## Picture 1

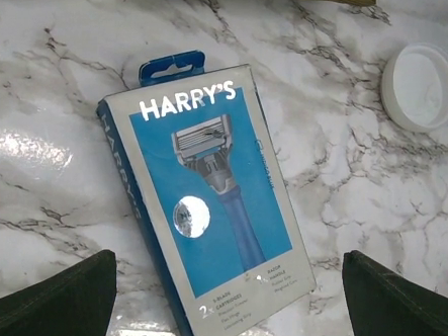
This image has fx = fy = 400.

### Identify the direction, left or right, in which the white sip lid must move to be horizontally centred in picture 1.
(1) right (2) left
2

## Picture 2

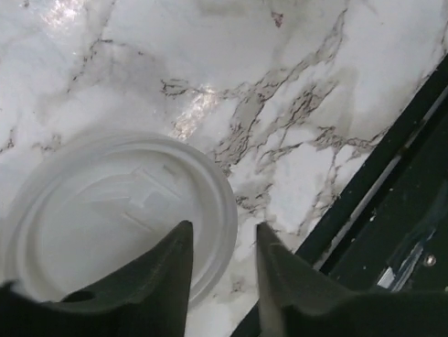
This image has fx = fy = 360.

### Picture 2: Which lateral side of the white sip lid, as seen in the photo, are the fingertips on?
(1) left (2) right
2

